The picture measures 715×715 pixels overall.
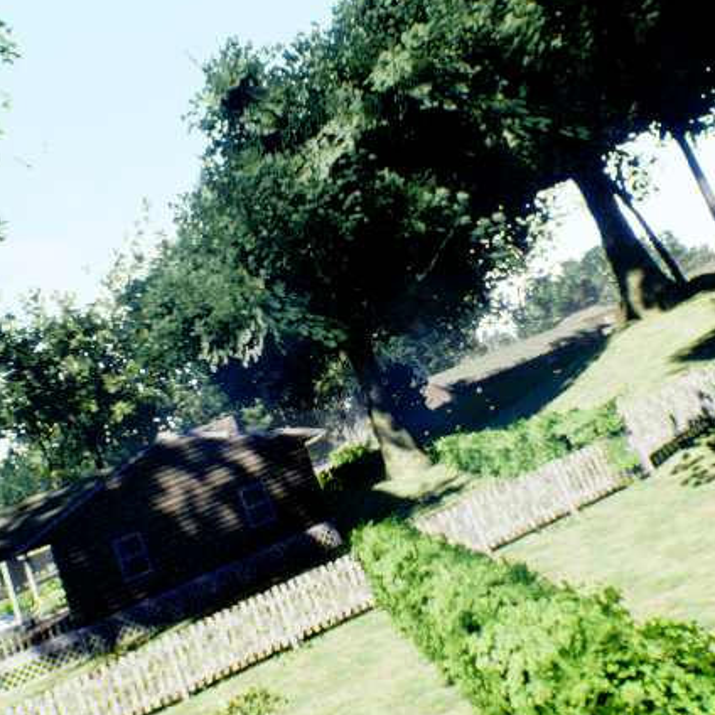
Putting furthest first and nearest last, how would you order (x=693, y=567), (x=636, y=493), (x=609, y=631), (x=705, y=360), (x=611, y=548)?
(x=705, y=360), (x=636, y=493), (x=611, y=548), (x=693, y=567), (x=609, y=631)

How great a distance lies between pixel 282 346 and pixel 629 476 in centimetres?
1889

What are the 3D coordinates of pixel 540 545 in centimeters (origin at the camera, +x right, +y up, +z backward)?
(416, -432, -1257)

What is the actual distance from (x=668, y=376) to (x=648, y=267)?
44.0 ft

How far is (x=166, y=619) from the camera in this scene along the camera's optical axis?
20079 mm

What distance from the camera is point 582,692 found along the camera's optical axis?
369 cm

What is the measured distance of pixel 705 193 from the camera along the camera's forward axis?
32.3 meters

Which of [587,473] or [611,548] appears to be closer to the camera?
[611,548]

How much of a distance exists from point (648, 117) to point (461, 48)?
9729mm

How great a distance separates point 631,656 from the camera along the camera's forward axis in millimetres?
4210

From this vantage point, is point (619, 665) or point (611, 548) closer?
point (619, 665)

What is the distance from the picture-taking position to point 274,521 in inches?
844

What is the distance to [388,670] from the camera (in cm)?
928

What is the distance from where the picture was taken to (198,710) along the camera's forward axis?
10695mm

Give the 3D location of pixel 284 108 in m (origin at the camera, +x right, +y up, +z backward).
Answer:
(-3.79, 12.59, -27.18)

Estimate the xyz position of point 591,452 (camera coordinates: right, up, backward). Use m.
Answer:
(6.03, -2.48, -14.29)

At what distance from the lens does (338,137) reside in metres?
22.6

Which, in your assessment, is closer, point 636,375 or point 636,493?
point 636,493

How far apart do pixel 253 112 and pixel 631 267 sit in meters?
23.0

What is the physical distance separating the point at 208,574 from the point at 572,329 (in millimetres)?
57522

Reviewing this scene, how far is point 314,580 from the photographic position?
12428 millimetres

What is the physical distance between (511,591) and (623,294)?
104 feet

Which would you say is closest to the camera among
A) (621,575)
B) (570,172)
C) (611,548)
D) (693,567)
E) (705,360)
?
(693,567)
